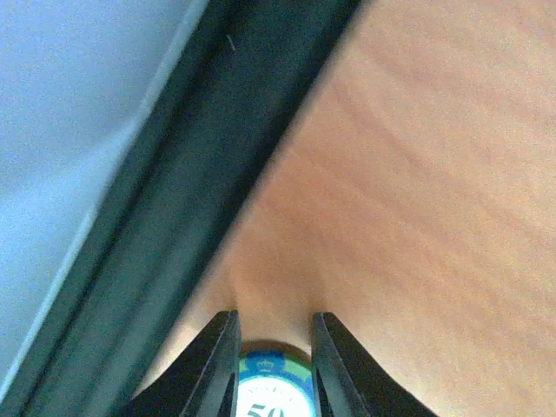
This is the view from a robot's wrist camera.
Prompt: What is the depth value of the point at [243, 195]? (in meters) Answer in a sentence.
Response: The distance between the lens and the point at [243, 195] is 0.091 meters.

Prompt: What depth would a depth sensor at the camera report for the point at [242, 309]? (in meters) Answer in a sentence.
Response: In this image, the depth of the point at [242, 309] is roughly 0.088 meters.

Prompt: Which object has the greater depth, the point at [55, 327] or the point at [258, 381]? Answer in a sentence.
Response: In terms of distance to the camera, between the point at [55, 327] and the point at [258, 381] the larger belongs to the point at [55, 327].

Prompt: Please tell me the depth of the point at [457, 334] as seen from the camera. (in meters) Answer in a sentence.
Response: The point at [457, 334] sits 0.092 meters from the camera.

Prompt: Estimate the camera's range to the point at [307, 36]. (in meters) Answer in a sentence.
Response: From the lens, the point at [307, 36] is about 0.094 meters away.

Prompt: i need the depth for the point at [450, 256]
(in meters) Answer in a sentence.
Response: The point at [450, 256] has a depth from the camera of 0.091 meters.

